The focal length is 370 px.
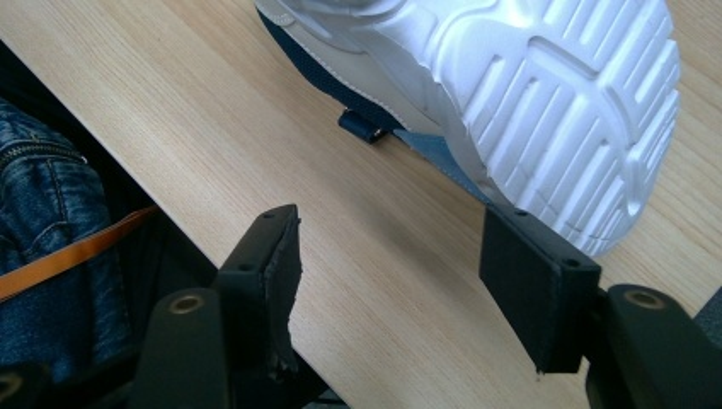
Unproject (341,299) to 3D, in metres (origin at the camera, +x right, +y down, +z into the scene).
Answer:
(-0.010, 0.048, 0.188)

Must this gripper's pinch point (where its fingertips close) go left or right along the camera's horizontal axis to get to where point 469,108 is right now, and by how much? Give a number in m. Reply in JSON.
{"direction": "right", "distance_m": 0.025}

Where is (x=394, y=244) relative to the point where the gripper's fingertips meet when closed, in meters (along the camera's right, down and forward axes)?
(0.009, 0.014, 0.078)

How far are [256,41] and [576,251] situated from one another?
199 mm

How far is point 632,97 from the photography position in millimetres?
134

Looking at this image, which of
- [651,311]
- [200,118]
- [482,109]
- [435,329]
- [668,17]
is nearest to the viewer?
[651,311]

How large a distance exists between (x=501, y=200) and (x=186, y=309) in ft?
0.333

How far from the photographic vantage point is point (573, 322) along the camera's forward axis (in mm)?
71

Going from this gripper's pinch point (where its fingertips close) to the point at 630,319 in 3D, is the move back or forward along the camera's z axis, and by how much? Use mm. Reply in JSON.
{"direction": "back", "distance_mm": 51}

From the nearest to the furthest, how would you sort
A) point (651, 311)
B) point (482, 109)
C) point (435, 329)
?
point (651, 311) < point (482, 109) < point (435, 329)

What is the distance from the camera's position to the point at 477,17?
4.61 inches

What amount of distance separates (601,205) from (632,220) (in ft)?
0.098

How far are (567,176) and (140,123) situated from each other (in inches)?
8.45

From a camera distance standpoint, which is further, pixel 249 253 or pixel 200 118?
pixel 200 118

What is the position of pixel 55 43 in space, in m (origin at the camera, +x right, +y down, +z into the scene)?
(-0.180, -0.095, 0.218)

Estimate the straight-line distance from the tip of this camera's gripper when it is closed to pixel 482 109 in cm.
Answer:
4.6

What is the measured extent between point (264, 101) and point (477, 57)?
0.418 ft

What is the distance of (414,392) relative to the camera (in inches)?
7.07

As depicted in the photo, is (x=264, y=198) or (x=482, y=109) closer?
(x=482, y=109)

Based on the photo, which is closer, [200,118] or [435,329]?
[435,329]

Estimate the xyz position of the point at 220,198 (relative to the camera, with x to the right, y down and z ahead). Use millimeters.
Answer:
(-75, -3, 199)

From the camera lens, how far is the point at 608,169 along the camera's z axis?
0.449ft

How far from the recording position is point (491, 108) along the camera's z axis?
11.6cm

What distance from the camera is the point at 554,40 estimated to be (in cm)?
12.2

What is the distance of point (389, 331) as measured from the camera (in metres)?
0.184

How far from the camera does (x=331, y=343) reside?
0.185 m

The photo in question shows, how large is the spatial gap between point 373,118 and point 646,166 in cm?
11.2
